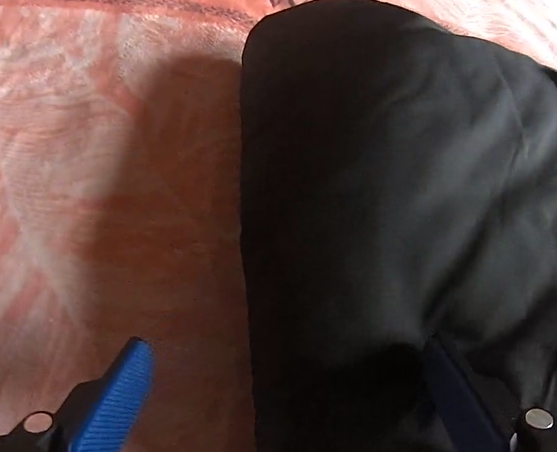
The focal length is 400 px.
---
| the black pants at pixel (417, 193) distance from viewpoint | 13 centimetres |
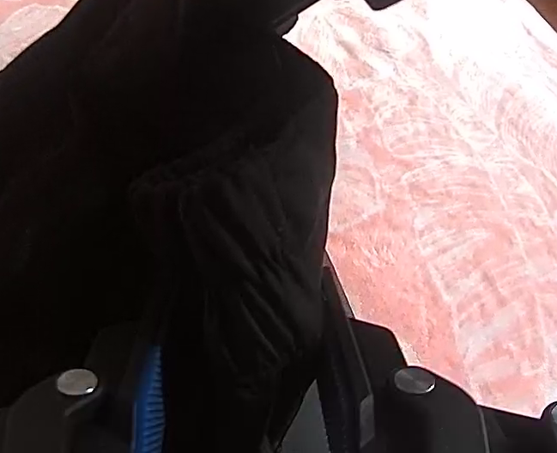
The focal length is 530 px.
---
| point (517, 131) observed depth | 39 centimetres |
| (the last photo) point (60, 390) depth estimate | 8 centimetres |
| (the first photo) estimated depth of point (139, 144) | 20 centimetres |
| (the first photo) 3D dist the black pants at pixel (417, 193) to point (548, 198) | 7 centimetres |
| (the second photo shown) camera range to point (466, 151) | 37 centimetres |
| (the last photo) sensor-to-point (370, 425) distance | 8 centimetres |
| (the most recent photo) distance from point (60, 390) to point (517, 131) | 40 centimetres |
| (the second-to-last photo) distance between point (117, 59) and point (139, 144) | 8 centimetres |
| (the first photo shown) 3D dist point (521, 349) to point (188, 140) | 19 centimetres |
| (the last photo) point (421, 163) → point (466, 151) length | 4 centimetres |
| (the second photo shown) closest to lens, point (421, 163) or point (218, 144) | point (218, 144) |
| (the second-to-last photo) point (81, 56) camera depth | 23 centimetres |
